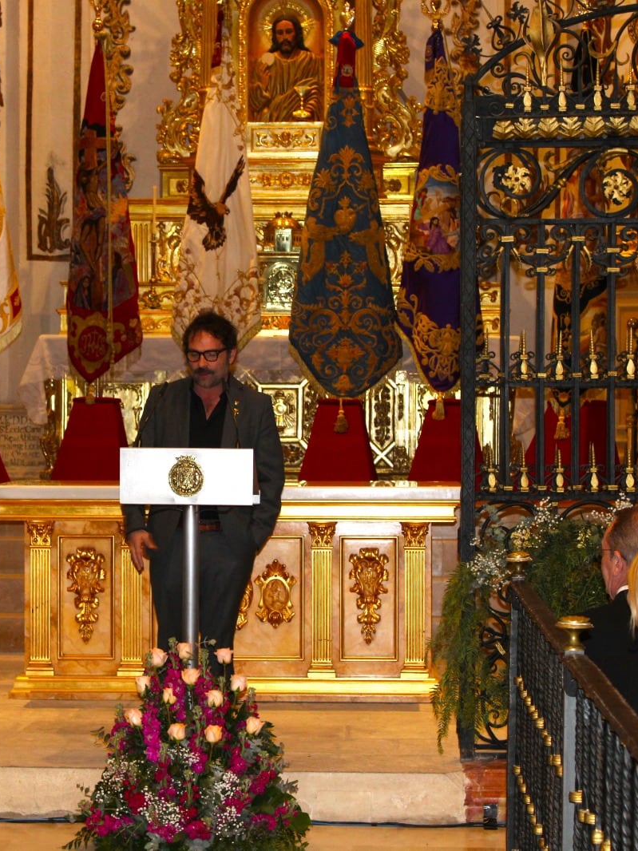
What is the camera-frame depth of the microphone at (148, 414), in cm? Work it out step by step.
Edges: (156, 383), (141, 447)
True size across the line of sight ≈ 25.3 cm
Size in pixels = √((156 − 141)² + (447 − 383)²) = 66 px
Focal length ≈ 1370 px
Depth = focal length × true size ÷ size in pixels = 1370 × 25.3 ÷ 66 = 525.2 cm
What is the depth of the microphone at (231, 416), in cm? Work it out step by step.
Edges: (231, 376), (231, 448)
True size across the line of sight ≈ 27.3 cm
Size in pixels = 448 − 376 = 72 px
Depth = focal length × true size ÷ size in pixels = 1370 × 27.3 ÷ 72 = 519.5 cm
